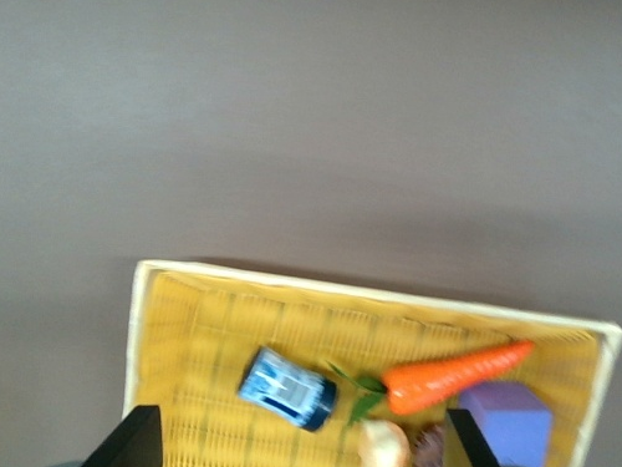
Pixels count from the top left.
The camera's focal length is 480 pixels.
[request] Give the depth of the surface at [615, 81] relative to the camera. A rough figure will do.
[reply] about 40 centimetres
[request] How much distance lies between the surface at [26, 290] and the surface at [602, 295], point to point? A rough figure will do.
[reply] about 53 centimetres
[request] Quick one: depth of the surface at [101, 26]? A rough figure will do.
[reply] about 40 centimetres
